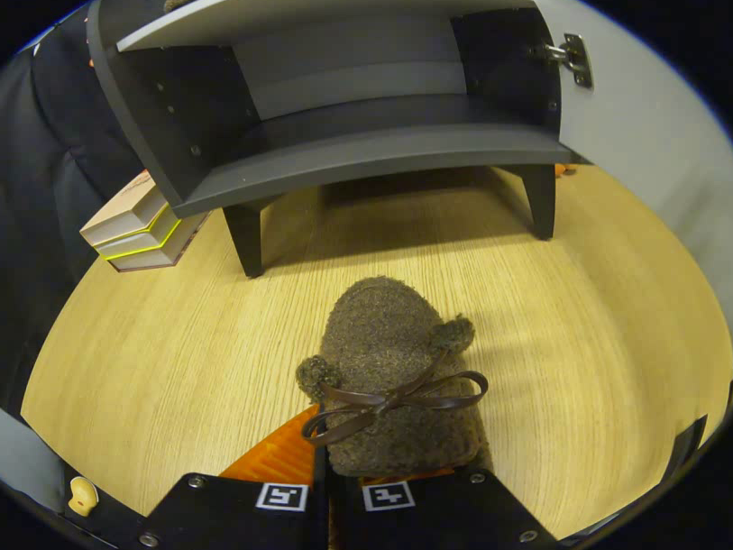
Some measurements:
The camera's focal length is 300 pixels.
### what is distance of point column 167, row 212 to the camera
Somewhere near 331 mm.

### what is distance of point column 177, row 471 to the camera
Somewhere near 150 mm.

### what is distance of point column 551, row 371 to the camera
Somewhere near 177 mm.

### what is distance of point column 286, row 497 to the camera
Somewhere near 57 mm.

### what is distance of point column 260, row 89 to the camera
Somewhere near 345 mm.

